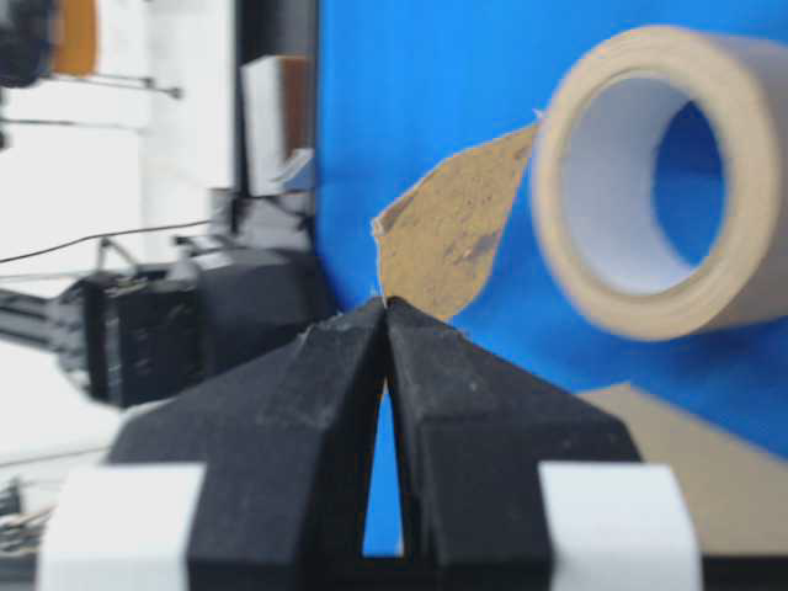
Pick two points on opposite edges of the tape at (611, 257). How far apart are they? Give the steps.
Real size ≈ 9.2 cm
Edge pixels: (659, 27), (659, 339)
Size in pixels = 339 - 27 = 312 px
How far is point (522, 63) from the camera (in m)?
0.35
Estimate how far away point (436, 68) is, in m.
0.41
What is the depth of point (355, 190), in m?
0.50
